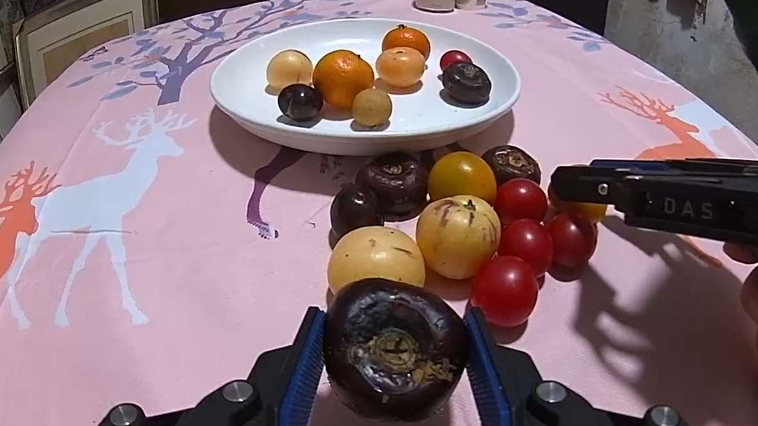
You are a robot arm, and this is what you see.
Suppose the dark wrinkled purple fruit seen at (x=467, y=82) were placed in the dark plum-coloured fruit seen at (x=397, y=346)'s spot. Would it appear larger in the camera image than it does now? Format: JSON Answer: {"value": "yes"}
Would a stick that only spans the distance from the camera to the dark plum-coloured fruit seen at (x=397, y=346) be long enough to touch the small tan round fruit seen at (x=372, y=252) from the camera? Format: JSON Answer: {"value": "no"}
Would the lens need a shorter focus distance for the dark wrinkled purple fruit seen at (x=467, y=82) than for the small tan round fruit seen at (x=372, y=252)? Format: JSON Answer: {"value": "no"}
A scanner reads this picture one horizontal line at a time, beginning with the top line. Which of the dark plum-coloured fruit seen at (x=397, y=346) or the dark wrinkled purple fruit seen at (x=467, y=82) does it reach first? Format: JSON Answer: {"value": "the dark wrinkled purple fruit"}
